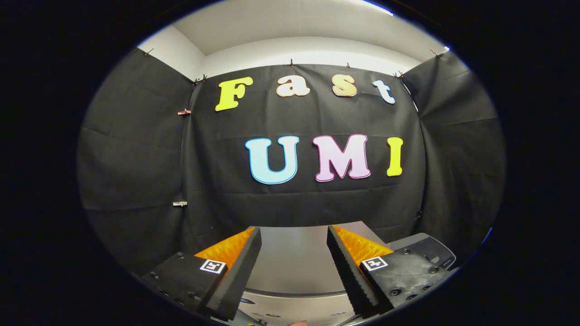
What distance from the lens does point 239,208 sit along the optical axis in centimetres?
83.5

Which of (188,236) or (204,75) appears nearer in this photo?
(188,236)

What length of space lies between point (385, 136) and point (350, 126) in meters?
0.271

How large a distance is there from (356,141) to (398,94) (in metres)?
0.735

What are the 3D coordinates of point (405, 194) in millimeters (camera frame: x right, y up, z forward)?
(803, -204, 823)

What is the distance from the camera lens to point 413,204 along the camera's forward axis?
81.5 centimetres

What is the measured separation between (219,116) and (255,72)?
481mm

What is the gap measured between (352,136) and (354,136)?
1.3 cm

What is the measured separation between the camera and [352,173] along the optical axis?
83.9 centimetres

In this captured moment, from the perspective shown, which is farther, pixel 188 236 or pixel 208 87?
pixel 208 87

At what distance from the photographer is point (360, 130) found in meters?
0.852

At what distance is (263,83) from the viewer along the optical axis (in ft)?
2.809

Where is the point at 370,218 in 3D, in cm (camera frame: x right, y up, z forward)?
(50.1, -36.3, 81.8)

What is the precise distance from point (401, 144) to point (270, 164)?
91.9cm

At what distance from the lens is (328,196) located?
0.834 metres

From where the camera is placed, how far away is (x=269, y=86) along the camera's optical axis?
0.857 m

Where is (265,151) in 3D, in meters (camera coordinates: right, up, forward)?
(-0.157, 0.114, 0.845)

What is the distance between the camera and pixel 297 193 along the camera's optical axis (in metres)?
0.837

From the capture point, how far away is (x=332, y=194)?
0.834m

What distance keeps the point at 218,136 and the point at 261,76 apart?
1.901 ft
